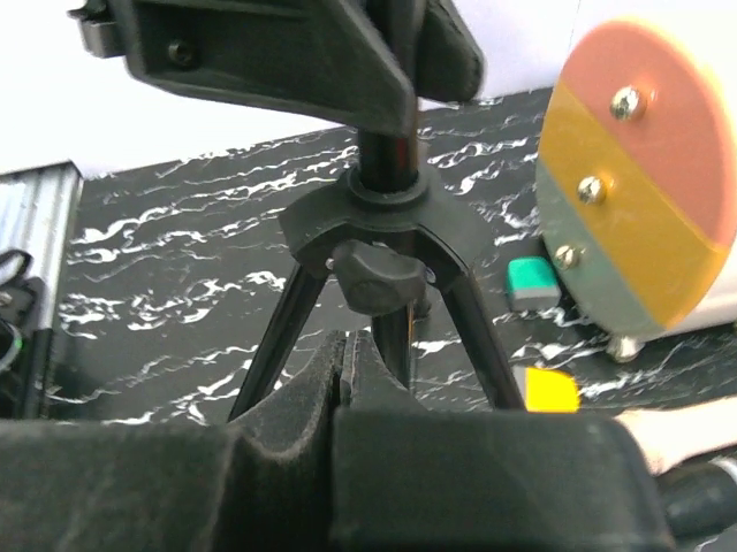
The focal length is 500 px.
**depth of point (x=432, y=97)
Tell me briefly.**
Somewhere near 13.8cm.

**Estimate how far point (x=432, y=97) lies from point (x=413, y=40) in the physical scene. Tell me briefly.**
~1.8cm

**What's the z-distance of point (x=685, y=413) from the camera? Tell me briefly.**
Maybe 37.5cm.

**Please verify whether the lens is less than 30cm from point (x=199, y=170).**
No.

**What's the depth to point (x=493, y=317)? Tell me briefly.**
It's about 47.9cm away.

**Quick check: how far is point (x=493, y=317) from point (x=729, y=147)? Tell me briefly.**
Straight line: 24.7cm.

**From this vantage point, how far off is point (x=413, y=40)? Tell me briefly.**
I'd say 12.4cm.

